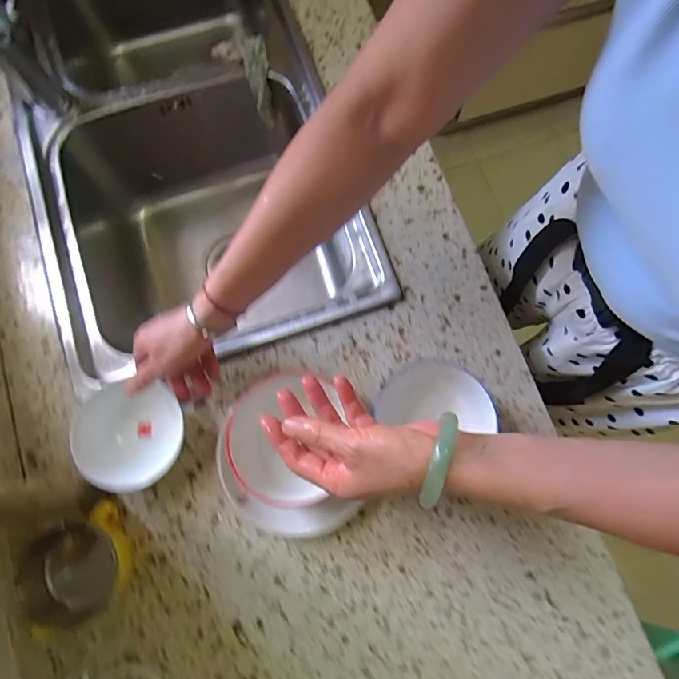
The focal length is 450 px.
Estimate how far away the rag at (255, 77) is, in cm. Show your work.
Endpoints: (213, 46), (274, 123)
Real size ≈ 14.2 cm
Size in the image = √((274 - 213)² + (123 - 46)²) = 98 px
Distance = focal length × real size / size in the image = 450 × 14.2 / 98 = 65.2 cm
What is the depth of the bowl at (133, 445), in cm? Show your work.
Endpoints: (68, 438), (184, 438)
Real size ≈ 12.4 cm
Size in the image = 184 - 68 = 116 px
Distance = focal length × real size / size in the image = 450 × 12.4 / 116 = 48.1 cm
